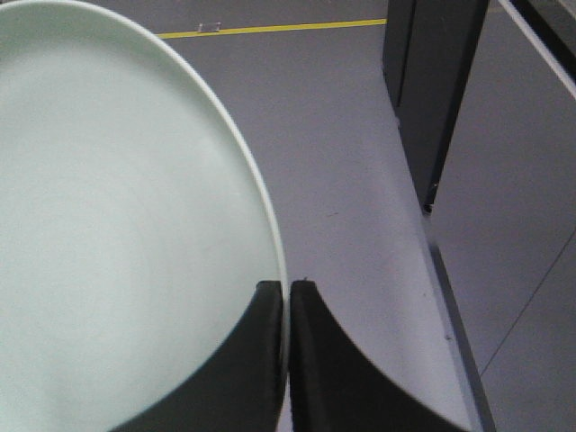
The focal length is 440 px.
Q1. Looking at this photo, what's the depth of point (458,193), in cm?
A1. roughly 105.0 centimeters

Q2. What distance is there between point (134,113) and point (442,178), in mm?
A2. roughly 1101 millimeters

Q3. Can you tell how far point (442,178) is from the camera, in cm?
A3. roughly 116.9 centimeters

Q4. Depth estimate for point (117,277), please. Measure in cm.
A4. roughly 17.2 centimeters

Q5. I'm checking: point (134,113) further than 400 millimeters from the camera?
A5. no

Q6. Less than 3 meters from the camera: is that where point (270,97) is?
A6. yes

